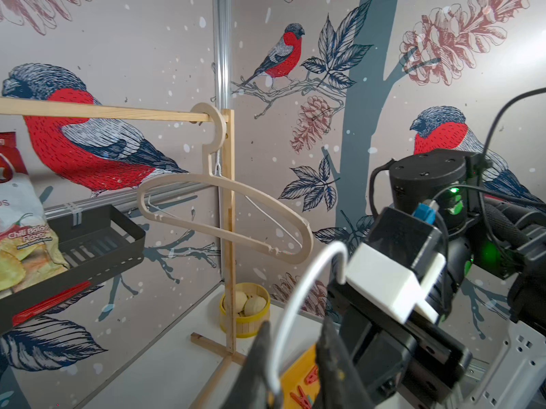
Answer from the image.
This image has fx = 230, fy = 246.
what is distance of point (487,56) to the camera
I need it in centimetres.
46.2 centimeters
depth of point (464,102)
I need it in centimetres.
50.1 centimeters
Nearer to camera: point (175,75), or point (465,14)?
point (465,14)
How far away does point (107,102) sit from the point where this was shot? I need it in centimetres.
53.6 centimeters
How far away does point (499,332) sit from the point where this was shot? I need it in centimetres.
58.8 centimeters
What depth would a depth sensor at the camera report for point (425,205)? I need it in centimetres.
16.5 centimeters
